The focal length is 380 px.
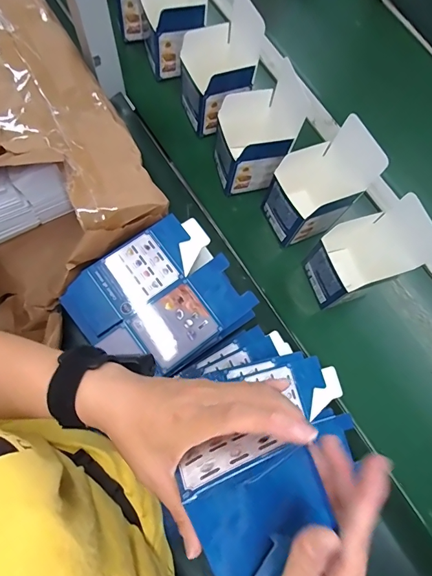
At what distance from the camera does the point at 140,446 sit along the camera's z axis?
0.802ft

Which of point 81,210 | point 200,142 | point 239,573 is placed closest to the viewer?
point 239,573

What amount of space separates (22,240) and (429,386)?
633 millimetres

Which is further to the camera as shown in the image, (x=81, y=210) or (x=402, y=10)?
(x=402, y=10)

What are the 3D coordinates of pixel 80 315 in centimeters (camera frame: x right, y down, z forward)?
(-16.4, 3.3, 46.1)

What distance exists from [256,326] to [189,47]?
417mm

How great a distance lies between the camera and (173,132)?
0.67 meters

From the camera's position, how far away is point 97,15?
1.624 feet

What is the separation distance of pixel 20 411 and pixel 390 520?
483 millimetres

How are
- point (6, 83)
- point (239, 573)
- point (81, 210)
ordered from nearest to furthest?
point (239, 573) → point (81, 210) → point (6, 83)

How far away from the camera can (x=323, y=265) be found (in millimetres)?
523

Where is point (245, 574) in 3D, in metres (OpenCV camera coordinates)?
(0.018, 0.177, 0.237)

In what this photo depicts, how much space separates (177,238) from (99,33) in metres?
0.30

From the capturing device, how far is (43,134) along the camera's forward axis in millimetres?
486

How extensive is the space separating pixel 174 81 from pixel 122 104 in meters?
0.10

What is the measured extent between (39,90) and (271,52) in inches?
13.94

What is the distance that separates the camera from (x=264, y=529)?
24.4 centimetres

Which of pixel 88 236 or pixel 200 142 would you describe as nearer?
pixel 88 236

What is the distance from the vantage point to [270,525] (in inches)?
9.60

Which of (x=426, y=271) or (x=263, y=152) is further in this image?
(x=426, y=271)

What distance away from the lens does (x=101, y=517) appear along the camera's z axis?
281mm

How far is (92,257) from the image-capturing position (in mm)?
464

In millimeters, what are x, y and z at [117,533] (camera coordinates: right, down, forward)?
(-72, 180, 281)
